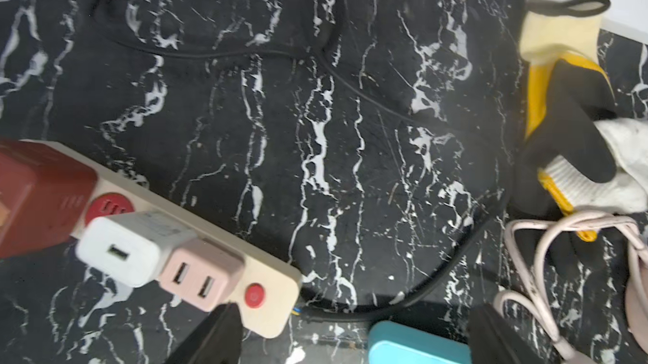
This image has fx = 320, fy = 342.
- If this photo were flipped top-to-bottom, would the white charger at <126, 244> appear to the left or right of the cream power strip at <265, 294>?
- Left
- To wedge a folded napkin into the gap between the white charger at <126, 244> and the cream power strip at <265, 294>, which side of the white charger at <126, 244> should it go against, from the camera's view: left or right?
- Right
